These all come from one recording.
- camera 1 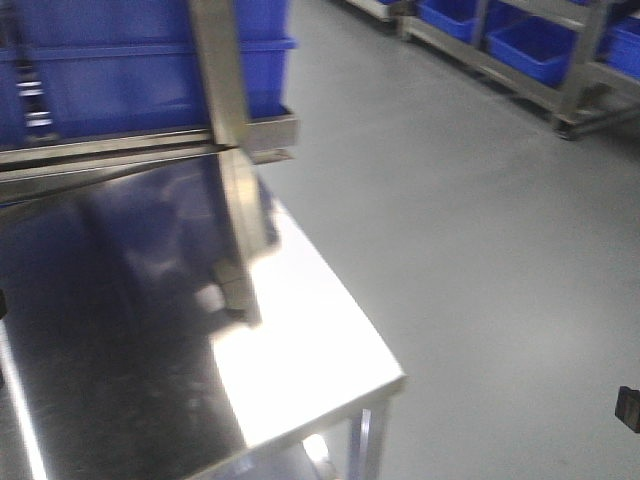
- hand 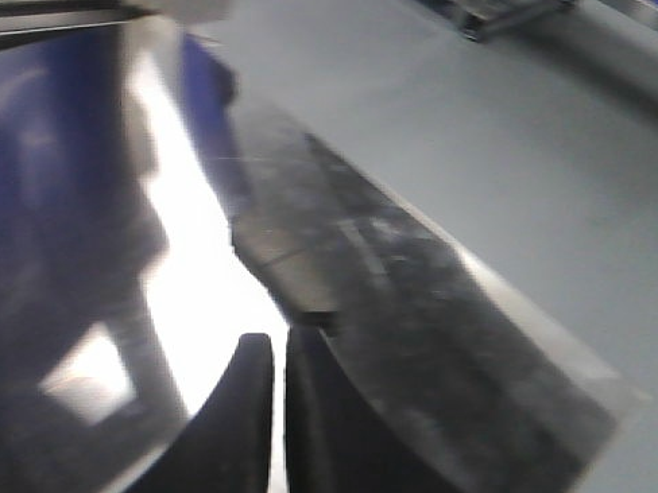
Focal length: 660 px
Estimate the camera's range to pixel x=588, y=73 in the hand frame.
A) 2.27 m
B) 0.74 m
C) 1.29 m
A
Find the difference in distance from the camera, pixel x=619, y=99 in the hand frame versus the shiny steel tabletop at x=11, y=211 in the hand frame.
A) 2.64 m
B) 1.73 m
B
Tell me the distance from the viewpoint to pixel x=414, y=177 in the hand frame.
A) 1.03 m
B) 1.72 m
B
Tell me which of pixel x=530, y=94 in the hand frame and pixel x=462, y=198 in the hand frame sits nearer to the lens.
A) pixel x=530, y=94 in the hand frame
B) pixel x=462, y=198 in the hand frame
B
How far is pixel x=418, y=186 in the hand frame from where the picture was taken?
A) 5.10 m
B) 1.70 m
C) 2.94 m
B
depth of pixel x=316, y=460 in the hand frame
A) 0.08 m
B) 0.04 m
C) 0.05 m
A
